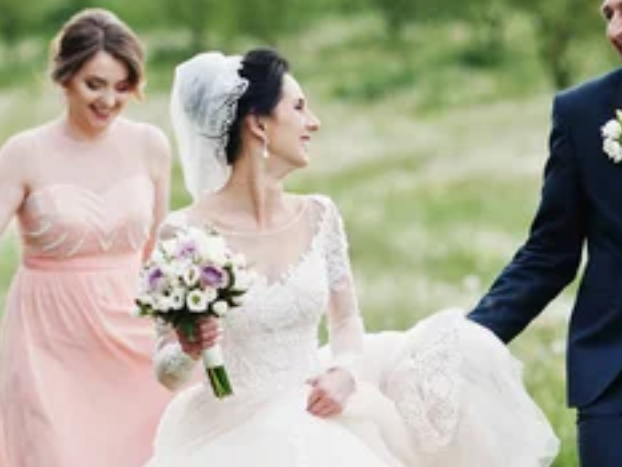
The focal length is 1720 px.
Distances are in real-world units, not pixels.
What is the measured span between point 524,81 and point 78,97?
37031 mm

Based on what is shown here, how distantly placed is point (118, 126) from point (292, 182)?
1915 cm

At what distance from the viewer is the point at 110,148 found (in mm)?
8746

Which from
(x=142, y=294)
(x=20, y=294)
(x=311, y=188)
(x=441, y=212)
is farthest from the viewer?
(x=311, y=188)

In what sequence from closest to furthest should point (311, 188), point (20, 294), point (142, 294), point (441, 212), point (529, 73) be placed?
point (142, 294)
point (20, 294)
point (441, 212)
point (311, 188)
point (529, 73)

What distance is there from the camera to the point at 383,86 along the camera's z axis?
154ft

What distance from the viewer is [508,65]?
49694mm

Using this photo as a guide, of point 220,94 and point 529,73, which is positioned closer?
point 220,94

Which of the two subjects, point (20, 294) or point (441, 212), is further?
point (441, 212)

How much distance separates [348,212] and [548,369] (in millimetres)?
9938

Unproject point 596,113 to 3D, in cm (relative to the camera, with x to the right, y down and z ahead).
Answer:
(109, -46, 655)

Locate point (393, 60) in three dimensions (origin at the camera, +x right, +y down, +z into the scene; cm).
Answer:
(263, -550, 5461)

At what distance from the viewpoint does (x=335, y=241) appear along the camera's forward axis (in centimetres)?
699

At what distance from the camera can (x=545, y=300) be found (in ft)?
22.1

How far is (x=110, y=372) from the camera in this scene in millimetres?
8485

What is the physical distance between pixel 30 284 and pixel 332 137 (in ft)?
90.2

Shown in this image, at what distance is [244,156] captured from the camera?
6915mm

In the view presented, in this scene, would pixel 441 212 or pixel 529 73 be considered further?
pixel 529 73

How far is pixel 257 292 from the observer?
6.70 meters

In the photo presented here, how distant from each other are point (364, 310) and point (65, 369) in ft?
25.8

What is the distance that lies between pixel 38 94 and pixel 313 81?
28.8ft

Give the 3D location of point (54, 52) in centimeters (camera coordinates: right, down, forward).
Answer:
(-132, -94, 888)

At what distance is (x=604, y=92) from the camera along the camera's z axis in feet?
21.6
